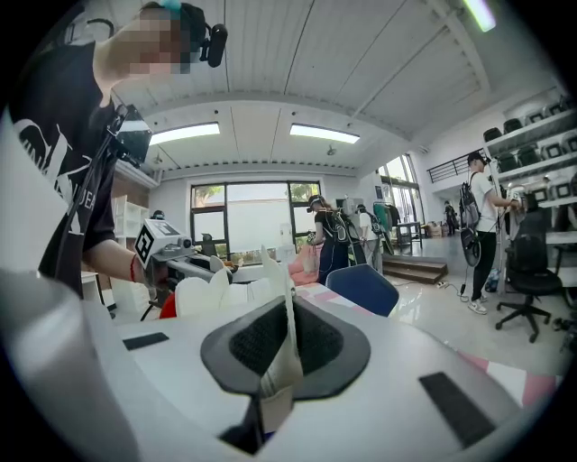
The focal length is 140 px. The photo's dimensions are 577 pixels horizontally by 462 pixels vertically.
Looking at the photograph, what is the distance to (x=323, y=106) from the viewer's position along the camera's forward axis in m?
1.532

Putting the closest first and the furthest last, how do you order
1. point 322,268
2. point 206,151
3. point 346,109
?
1. point 322,268
2. point 346,109
3. point 206,151

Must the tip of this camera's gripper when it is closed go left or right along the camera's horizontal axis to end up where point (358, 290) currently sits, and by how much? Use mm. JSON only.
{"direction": "right", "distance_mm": 350}

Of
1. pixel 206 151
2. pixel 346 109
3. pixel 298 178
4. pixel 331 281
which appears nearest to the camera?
pixel 331 281

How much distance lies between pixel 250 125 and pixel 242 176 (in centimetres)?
143.9

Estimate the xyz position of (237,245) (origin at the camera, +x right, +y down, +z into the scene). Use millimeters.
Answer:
(-1340, 407, 3308)

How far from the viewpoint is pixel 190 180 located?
2911 millimetres

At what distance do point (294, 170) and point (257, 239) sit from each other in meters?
2.041

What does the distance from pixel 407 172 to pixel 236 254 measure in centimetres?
756.8

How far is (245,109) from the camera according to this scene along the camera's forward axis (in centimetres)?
157.9

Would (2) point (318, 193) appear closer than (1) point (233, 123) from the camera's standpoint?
No

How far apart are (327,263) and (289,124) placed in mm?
2299

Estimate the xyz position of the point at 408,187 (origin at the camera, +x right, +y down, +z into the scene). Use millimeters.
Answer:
(5010, -1805, 4576)

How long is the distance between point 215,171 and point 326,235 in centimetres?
302.2

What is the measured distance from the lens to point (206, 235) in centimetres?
258.1

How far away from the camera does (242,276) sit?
2.964 metres

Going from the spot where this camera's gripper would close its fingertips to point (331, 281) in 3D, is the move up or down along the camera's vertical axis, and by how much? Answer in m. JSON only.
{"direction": "down", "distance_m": 0.189}

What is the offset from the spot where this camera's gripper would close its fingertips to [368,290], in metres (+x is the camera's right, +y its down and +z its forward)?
(0.409, 0.259, 0.510)

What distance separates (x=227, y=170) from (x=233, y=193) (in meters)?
0.625

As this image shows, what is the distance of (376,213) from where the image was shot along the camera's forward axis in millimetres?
3564

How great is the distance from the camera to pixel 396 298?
0.563 metres

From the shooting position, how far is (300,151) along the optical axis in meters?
2.863

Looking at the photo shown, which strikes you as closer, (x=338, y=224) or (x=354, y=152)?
(x=338, y=224)

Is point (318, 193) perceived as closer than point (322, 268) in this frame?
No

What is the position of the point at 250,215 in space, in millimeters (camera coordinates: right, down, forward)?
(-1045, -378, 3438)

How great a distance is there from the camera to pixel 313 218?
12.573 feet

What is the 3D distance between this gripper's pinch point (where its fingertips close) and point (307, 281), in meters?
1.735
